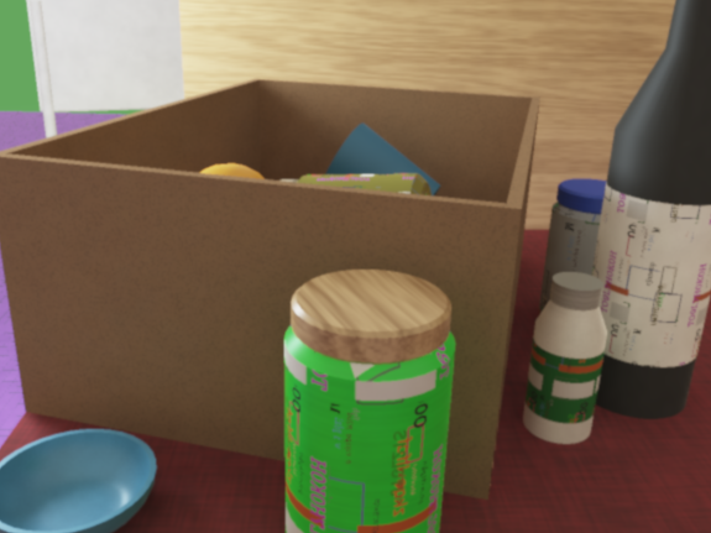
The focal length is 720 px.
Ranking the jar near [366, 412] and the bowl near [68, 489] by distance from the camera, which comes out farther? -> bowl
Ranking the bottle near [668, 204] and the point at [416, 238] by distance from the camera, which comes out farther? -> bottle near [668, 204]
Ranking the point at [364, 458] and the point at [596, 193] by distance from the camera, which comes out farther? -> point at [596, 193]
